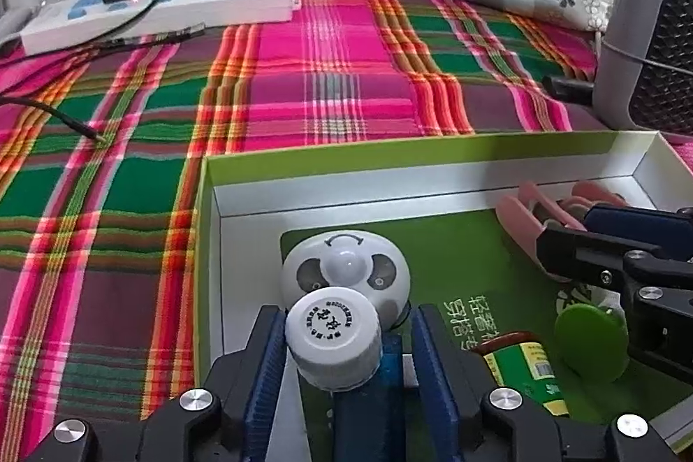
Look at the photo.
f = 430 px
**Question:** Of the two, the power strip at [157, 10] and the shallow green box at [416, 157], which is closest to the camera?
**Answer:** Of the power strip at [157, 10] and the shallow green box at [416, 157], the lower depth value goes to the shallow green box.

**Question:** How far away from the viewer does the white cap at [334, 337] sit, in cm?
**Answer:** From the lens, the white cap at [334, 337] is about 11.1 centimeters away.

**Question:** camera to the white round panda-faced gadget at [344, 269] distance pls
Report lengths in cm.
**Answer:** The z-distance from the camera to the white round panda-faced gadget at [344, 269] is 14.2 centimeters.

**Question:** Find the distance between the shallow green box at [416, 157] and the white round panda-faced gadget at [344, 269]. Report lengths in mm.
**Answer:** The 3D distance between the shallow green box at [416, 157] and the white round panda-faced gadget at [344, 269] comes to 62 millimeters.

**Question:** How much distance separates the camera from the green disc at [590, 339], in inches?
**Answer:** The distance between the lens and the green disc at [590, 339] is 5.0 inches.

